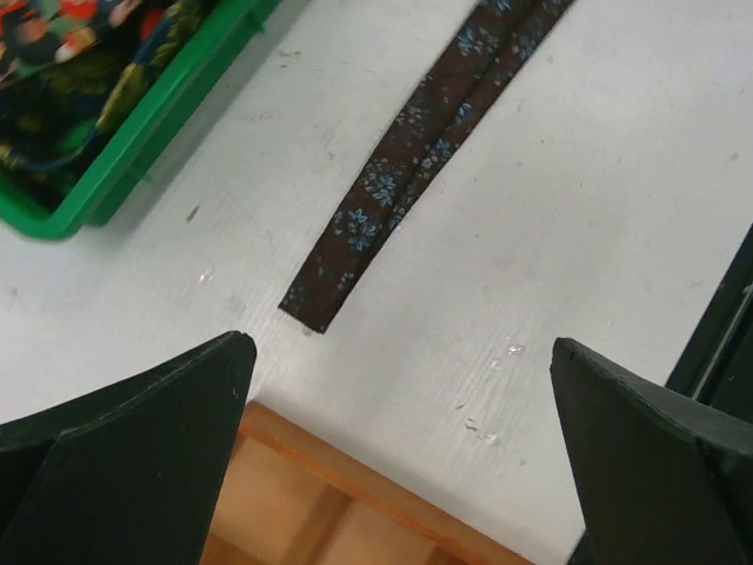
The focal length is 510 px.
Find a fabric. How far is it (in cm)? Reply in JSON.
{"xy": [505, 30], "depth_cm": 35.8}
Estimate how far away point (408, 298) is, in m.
0.353
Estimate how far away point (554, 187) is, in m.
0.366
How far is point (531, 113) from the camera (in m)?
0.366
